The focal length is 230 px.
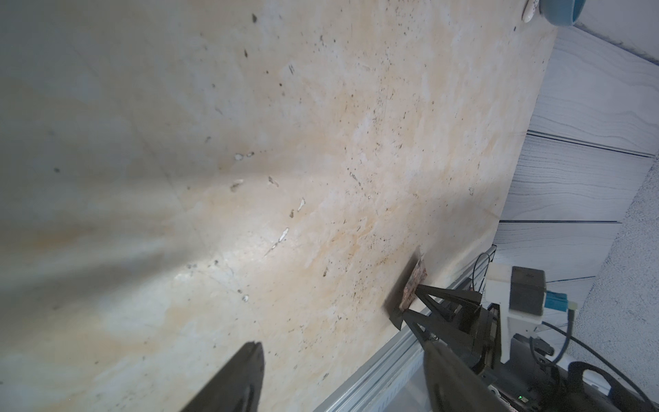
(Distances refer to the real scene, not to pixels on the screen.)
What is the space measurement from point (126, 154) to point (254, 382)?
0.093 meters

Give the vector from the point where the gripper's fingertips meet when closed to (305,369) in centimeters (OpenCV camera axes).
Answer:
(-2.9, 7.6, 11.0)

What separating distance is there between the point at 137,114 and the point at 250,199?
55mm

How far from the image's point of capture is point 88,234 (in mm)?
86

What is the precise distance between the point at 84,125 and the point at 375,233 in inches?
7.61

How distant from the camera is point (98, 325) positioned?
0.095 m

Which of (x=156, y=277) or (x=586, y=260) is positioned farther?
(x=586, y=260)

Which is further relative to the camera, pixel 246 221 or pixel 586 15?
pixel 586 15

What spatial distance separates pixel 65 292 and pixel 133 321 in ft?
0.089

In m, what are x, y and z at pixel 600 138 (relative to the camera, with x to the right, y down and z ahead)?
(0.560, -0.162, 0.490)

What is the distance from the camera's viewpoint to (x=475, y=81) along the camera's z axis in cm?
27.6

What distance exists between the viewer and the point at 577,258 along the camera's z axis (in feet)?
1.828

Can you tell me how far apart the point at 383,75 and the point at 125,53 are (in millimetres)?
146

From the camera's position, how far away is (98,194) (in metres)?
0.085

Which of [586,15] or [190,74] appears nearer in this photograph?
[190,74]

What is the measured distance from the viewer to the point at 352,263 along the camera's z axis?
20.8 centimetres

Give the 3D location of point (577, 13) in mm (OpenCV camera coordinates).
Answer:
(379, -307, 366)

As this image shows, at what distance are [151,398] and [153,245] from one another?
0.260 ft

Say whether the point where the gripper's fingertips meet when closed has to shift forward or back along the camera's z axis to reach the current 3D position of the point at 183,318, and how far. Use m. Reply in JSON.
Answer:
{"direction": "forward", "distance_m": 0.023}

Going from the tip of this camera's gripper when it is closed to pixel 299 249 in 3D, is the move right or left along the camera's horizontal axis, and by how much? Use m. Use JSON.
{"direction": "left", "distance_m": 0.026}

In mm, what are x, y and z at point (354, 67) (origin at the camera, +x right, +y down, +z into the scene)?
(11, -91, 148)

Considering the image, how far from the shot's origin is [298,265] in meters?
0.164

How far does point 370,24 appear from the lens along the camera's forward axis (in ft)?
0.485

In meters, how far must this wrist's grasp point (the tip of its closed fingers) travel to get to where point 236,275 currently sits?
0.072

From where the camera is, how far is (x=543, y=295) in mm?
201

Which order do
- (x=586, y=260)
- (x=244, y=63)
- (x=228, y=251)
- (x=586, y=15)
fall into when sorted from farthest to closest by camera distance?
(x=586, y=260) > (x=586, y=15) > (x=228, y=251) > (x=244, y=63)

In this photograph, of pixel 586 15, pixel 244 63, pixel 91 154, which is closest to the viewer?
pixel 91 154
